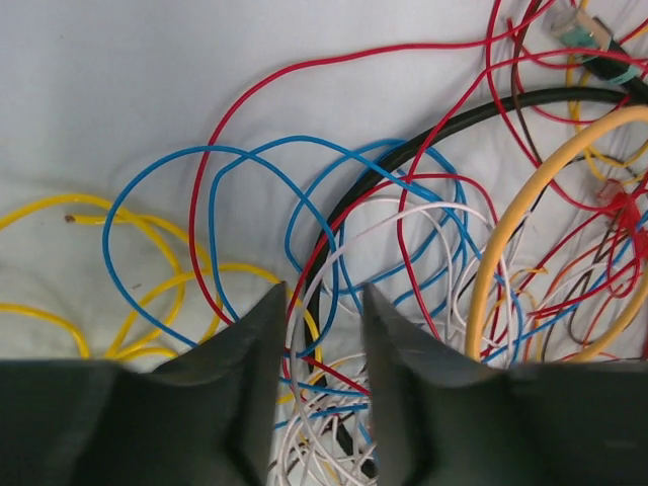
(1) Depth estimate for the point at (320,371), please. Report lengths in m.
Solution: ~0.176 m
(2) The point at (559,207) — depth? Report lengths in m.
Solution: ~0.204 m
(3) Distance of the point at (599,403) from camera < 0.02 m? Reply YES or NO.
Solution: NO
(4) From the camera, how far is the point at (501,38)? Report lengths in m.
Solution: ~0.161 m
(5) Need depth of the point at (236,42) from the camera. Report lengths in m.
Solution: ~0.132 m
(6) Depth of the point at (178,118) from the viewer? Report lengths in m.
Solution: ~0.133 m
